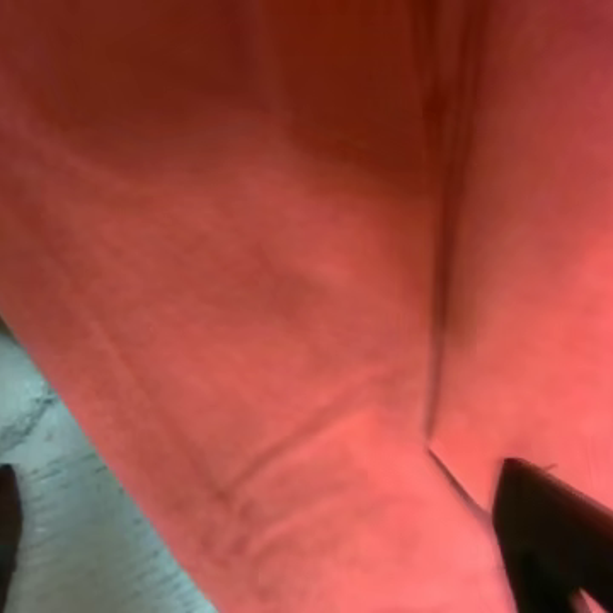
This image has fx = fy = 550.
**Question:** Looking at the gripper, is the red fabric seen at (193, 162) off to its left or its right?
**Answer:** Left.

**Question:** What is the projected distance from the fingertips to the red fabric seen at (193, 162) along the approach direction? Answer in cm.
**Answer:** ~2.7 cm.

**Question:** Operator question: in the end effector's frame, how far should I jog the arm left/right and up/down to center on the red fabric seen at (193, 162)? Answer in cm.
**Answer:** 1.1 cm to the left, then 5.3 cm up.

